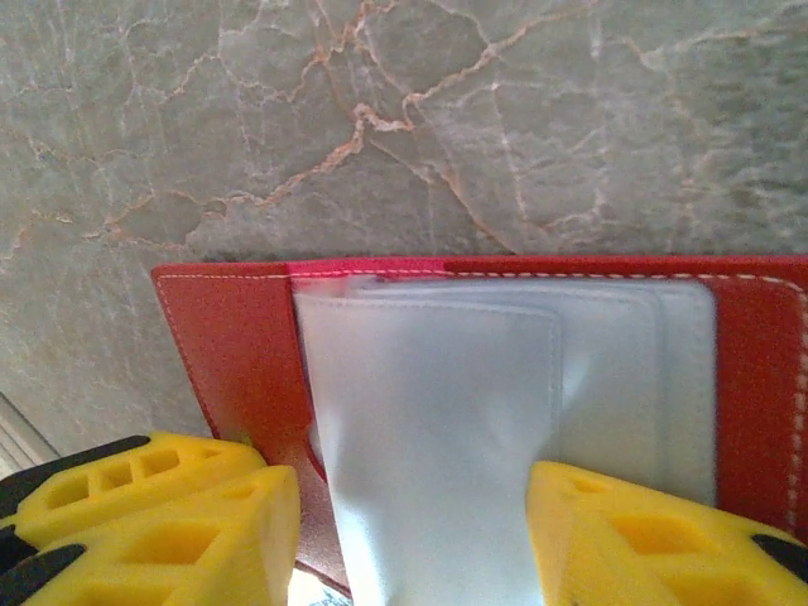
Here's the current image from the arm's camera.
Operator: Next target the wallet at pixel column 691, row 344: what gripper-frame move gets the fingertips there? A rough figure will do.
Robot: Relative to the jaws and in their own frame, the wallet is 0.04 m to the right, 0.04 m up and 0.01 m back.
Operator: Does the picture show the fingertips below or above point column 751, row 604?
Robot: The fingertips appear above point column 751, row 604 in the picture.
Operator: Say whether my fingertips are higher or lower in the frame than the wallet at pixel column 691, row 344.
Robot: In the frame, the fingertips appear lower than the wallet at pixel column 691, row 344.
